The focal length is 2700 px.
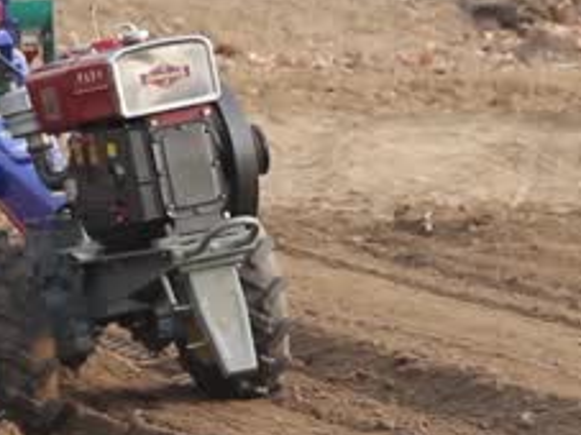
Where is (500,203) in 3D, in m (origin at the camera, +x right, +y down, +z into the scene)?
(1.04, -0.07, 13.36)

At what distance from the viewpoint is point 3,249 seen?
8.60 m

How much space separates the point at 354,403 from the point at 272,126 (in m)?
6.78

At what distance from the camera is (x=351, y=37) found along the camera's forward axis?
2106cm

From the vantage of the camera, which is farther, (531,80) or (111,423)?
(531,80)

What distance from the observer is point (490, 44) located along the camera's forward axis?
21208 millimetres

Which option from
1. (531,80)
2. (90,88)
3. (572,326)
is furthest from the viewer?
(531,80)

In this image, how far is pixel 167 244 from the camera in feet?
27.1

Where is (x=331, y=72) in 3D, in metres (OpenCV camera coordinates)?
(0.29, -1.01, 18.90)

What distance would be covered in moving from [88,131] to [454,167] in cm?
605

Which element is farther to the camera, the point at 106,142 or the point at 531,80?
the point at 531,80

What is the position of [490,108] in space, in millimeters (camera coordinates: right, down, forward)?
(1238, -676, 16744)

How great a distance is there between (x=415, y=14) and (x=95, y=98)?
1381cm

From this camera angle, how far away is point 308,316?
33.6 feet

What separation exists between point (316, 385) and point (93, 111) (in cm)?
139

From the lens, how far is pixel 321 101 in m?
16.8

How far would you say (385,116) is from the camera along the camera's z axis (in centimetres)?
1625

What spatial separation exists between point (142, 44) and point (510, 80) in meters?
10.2

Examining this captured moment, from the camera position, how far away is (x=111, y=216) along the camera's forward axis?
8387mm

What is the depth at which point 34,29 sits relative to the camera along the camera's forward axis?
14375 millimetres

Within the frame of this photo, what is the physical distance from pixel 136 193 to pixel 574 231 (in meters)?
4.56

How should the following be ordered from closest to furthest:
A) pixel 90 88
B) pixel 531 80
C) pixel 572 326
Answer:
1. pixel 90 88
2. pixel 572 326
3. pixel 531 80
